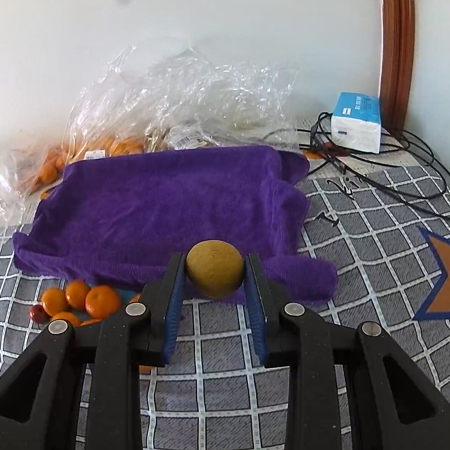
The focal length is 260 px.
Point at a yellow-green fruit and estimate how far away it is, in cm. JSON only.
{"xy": [215, 269], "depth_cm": 10.4}
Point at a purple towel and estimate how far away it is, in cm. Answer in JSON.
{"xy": [117, 217], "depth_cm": 33.7}
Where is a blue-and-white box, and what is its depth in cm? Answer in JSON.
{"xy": [355, 122], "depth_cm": 36.1}
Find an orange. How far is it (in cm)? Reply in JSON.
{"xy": [104, 302], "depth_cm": 22.1}
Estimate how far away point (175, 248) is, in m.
0.287
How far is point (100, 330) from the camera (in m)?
0.062
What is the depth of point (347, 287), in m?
0.217
